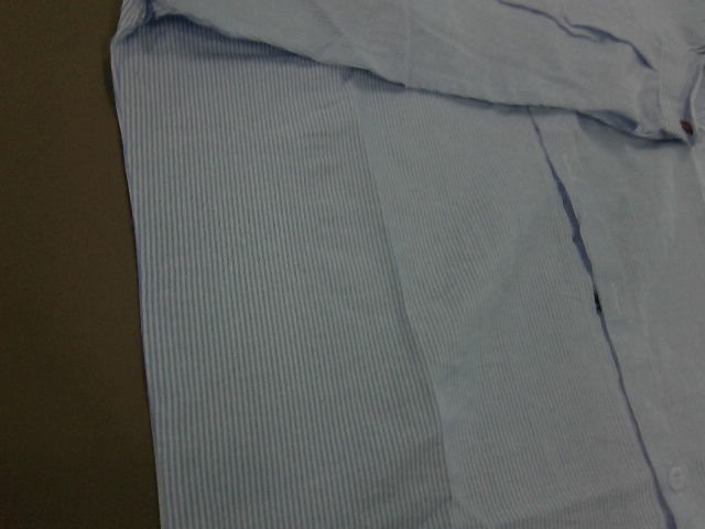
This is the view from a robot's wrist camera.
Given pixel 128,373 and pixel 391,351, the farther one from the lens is pixel 391,351.
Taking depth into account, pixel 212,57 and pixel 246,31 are 1.1 in apart.
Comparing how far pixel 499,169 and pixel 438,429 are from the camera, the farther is pixel 499,169.
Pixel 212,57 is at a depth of 11.3 in.
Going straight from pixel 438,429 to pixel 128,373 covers 5.9 in.
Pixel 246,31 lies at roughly 11.7 in from the camera.
